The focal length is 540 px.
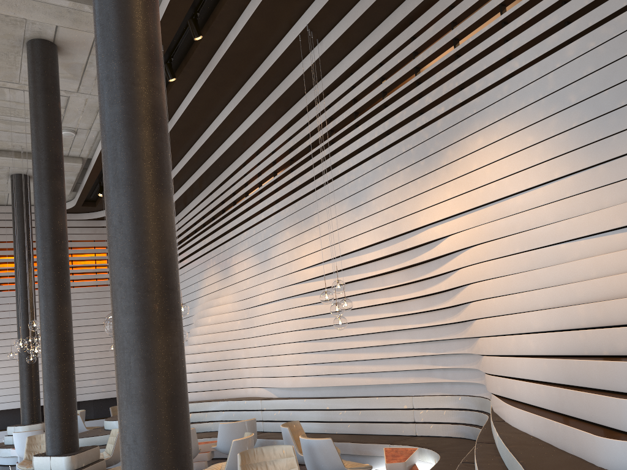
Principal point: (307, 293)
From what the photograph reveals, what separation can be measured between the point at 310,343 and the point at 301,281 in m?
0.97

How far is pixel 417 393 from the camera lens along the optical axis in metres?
7.25

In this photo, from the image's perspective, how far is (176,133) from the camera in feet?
32.1

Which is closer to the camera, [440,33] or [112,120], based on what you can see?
[112,120]

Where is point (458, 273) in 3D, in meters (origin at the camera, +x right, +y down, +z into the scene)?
(1.58, -0.20, 5.61)

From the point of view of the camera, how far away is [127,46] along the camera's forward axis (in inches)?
117

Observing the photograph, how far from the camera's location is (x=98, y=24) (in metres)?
3.04

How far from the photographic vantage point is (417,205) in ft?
19.6

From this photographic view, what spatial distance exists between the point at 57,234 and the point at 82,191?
22.2ft

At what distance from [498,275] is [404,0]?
3.31 metres

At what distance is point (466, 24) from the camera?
538 cm

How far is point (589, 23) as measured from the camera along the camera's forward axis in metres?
4.24

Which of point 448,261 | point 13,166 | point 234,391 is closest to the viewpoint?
point 448,261

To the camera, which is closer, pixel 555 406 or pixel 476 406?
pixel 555 406

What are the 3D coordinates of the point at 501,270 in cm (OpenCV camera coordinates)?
(181, -22, 503)

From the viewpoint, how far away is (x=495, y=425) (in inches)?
172

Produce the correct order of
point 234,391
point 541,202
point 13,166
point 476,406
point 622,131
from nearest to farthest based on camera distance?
point 622,131
point 541,202
point 476,406
point 234,391
point 13,166

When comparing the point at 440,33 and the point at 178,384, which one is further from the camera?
the point at 440,33

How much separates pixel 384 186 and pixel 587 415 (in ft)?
12.8

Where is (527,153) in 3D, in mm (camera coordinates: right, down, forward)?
(1943, -1231, 4763)

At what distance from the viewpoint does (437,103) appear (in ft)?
19.1

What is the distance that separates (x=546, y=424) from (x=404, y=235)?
3.18m

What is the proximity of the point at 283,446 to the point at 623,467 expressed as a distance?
10.7 feet
